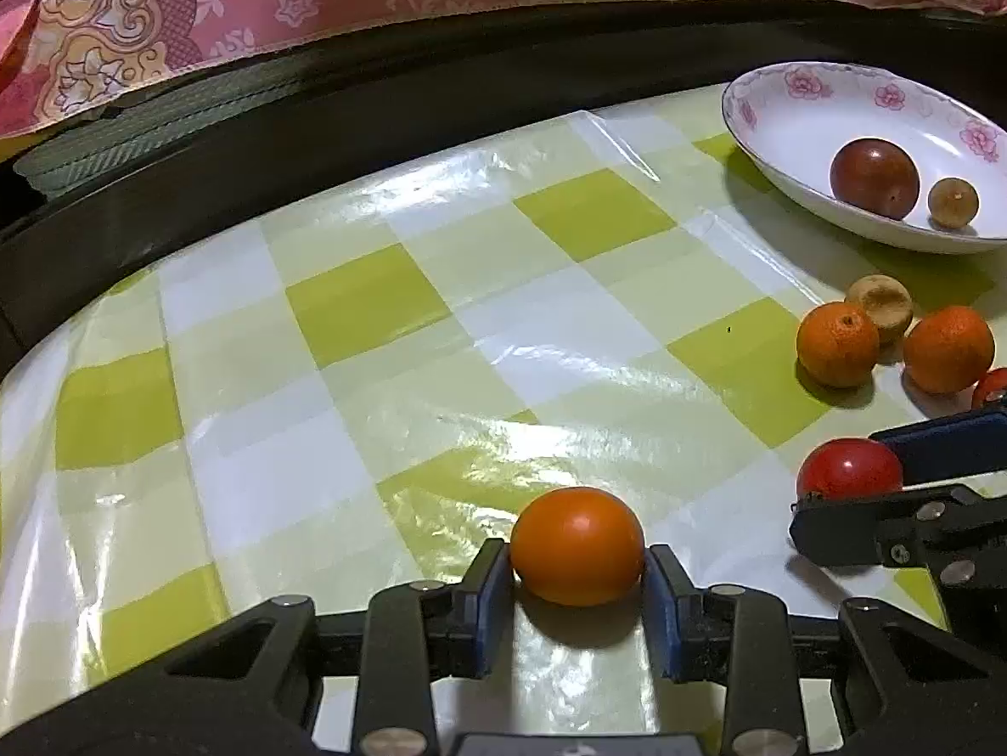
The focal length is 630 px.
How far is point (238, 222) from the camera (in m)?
0.276
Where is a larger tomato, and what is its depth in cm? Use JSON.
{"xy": [843, 466], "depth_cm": 16.1}
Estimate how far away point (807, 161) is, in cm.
30.0
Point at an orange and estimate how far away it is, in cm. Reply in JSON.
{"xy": [574, 543], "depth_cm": 13.9}
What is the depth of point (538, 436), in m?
0.199
